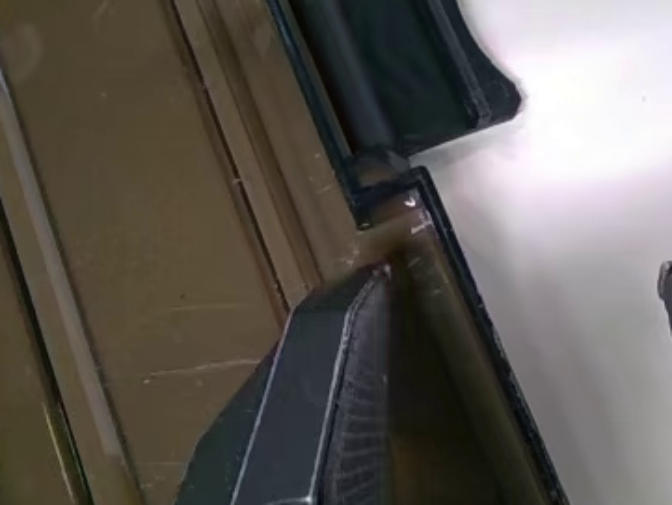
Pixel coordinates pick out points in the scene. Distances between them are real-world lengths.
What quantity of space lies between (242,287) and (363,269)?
0.062 ft

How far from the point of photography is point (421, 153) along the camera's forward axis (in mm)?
115

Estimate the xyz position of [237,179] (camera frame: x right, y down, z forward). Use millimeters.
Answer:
(-15, -11, 113)

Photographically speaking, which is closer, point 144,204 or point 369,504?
point 369,504

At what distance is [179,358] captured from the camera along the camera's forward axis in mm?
108

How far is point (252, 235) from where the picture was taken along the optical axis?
11.1cm

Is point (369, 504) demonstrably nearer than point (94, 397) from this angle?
Yes

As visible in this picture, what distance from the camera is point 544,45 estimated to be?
0.12m

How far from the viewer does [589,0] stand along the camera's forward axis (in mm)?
122

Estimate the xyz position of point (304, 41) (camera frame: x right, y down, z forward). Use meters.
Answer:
(-0.004, -0.031, 0.108)

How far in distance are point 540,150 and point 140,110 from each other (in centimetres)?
6.3

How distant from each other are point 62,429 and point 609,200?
89 mm

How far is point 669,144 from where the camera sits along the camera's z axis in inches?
4.53

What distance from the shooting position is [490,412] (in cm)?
9.9

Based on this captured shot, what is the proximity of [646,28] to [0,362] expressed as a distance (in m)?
0.12

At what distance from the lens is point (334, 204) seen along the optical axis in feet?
0.36

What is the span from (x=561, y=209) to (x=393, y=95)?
3.2cm

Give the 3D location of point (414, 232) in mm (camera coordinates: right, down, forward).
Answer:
(11, -3, 106)

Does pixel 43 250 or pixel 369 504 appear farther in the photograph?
pixel 43 250

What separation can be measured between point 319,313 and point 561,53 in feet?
0.22

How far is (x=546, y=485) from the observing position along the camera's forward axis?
0.308ft
